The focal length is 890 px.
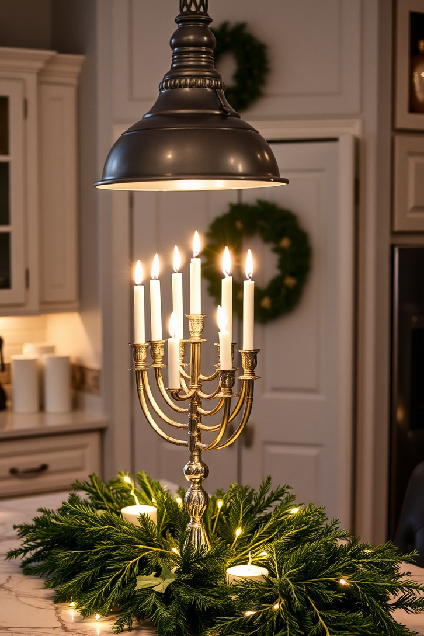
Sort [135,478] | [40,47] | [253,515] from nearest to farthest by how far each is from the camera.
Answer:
[253,515]
[135,478]
[40,47]

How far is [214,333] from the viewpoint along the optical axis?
3.52 metres

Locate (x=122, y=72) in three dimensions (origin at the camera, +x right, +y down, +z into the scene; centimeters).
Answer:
(-35, -95, 349)

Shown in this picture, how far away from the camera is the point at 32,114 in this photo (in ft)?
11.8

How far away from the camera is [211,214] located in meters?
3.48

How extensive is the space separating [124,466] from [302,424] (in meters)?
0.74

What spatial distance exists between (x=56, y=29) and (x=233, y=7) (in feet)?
2.95

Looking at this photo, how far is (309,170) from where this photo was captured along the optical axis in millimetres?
3386

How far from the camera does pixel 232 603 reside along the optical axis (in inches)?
55.0

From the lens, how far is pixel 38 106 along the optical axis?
12.0 ft

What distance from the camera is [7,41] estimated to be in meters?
3.86

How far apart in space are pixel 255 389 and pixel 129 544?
2.02 meters

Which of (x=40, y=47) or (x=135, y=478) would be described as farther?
(x=40, y=47)

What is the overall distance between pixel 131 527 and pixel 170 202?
207 centimetres

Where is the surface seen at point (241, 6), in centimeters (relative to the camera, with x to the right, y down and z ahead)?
(11, -117, 340)

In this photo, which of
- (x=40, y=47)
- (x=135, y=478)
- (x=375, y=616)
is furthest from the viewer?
(x=40, y=47)

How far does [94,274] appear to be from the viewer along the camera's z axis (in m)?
3.66

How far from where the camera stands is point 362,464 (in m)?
3.42

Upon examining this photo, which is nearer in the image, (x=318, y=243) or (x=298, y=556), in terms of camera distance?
(x=298, y=556)

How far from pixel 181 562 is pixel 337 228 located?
6.87ft

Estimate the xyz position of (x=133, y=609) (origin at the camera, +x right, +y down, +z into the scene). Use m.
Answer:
(-0.13, 0.48, 1.44)

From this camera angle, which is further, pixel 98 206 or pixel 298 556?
pixel 98 206

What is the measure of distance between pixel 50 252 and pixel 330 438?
139cm
